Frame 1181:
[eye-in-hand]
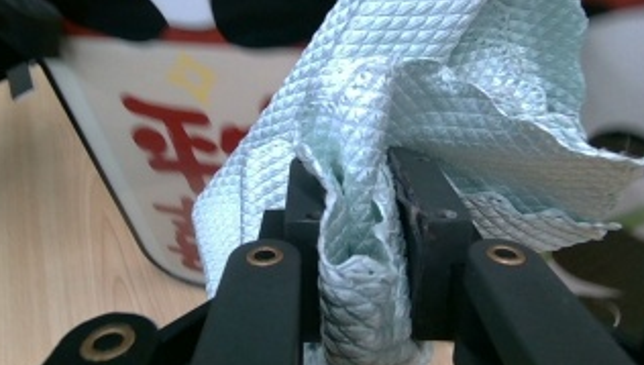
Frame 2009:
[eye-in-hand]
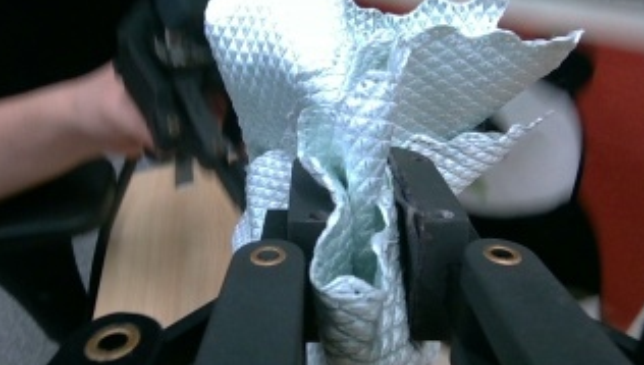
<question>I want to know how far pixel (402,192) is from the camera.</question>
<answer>Close to 0.086 m.</answer>
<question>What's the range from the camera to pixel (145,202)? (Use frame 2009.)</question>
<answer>Somewhere near 0.482 m.</answer>
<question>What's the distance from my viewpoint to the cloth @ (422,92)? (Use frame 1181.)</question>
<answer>Around 0.088 m.</answer>
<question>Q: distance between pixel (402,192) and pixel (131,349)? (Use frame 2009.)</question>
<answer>I get 0.053 m.</answer>
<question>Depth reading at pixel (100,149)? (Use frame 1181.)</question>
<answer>About 0.205 m.</answer>
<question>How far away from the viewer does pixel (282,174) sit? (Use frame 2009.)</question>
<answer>0.112 m.</answer>
